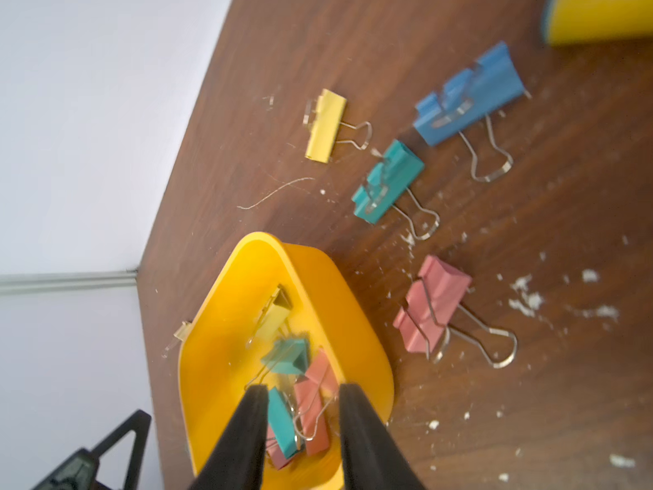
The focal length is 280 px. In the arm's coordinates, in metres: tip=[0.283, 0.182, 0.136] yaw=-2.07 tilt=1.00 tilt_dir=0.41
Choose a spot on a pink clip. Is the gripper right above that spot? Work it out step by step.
Pink clip: pixel (431, 311)
Going straight down, the gripper lands at: (446, 342)
Error right in the picture ~ -0.002 m
Error up in the picture ~ 0.018 m
Picture right, in the arm's axes = (cos(yaw), sin(yaw)) = (cos(-2.07), sin(-2.07)) = (-0.479, -0.878)
Picture up, in the arm's axes = (-sin(yaw), cos(yaw)) = (0.878, -0.479)
Move = error right * picture right + error up * picture up = -0.002 * (-0.479, -0.878) + 0.018 * (0.878, -0.479) = (0.017, -0.007) m
New position = tip + move = (0.283, 0.182) + (0.017, -0.007) = (0.300, 0.175) m
Length of the move = sqrt(0.017**2 + (-0.007)**2) = 0.018 m
Lined up (within 0.02 m)? 0.018 < 0.02, so yes
